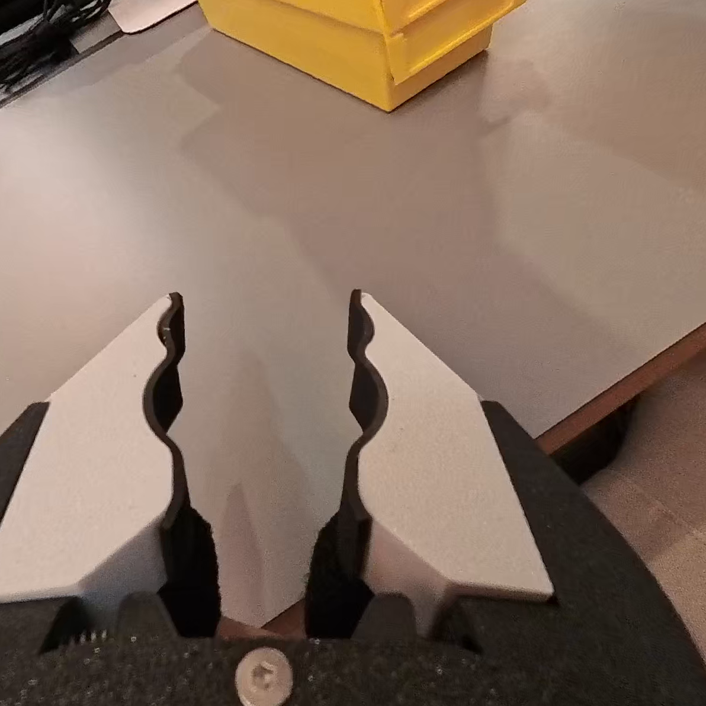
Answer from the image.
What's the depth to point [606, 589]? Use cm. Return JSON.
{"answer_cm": 6.9}
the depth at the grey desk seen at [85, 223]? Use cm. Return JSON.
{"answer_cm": 30.1}
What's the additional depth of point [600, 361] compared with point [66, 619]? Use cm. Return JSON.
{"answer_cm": 13.6}
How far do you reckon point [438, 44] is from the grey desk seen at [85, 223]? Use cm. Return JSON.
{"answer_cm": 24.5}
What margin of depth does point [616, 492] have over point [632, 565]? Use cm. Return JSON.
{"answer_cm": 15.0}
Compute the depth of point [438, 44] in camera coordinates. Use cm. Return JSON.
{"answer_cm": 27.0}
